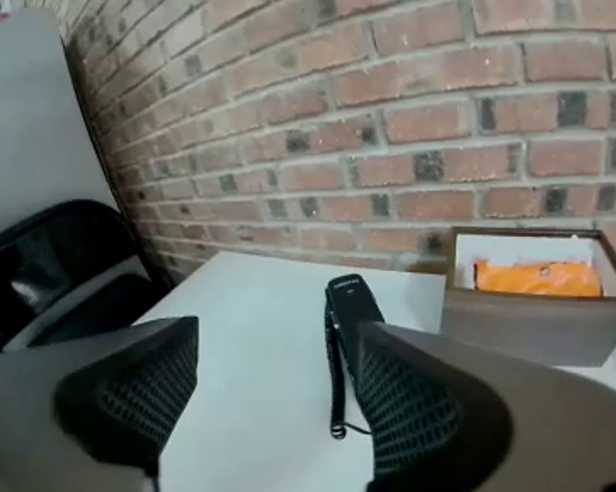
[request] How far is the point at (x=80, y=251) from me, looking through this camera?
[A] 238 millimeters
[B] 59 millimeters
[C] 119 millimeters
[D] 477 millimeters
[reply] D
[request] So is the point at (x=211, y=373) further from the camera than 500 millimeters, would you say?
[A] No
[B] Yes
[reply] A
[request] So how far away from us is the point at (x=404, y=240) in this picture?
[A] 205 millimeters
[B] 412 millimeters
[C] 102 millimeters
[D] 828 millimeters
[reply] B
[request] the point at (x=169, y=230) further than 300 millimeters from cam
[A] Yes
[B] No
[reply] A
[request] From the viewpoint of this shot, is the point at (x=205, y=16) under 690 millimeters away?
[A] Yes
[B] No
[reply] A
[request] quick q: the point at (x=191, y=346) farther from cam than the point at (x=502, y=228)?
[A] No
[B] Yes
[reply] A
